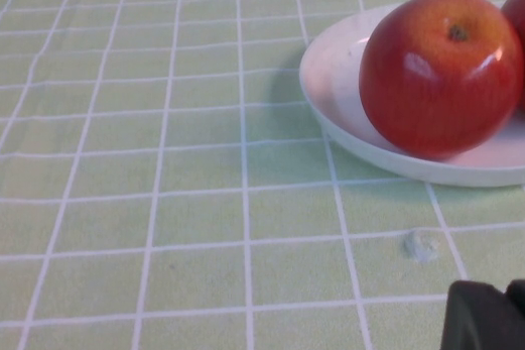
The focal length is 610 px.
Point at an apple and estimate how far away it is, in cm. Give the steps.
Location: (442, 71)
Endpoints: (393, 10), (488, 137)
Size in the image = sqrt((488 - 393)^2 + (137 - 10)^2) = 159 px
Real size: about 7.8 cm
Depth = focal length * real size / size in the image = 610 * 7.8 / 159 = 29.9 cm
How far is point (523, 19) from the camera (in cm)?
31.6
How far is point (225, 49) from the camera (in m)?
0.439
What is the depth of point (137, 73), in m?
0.421
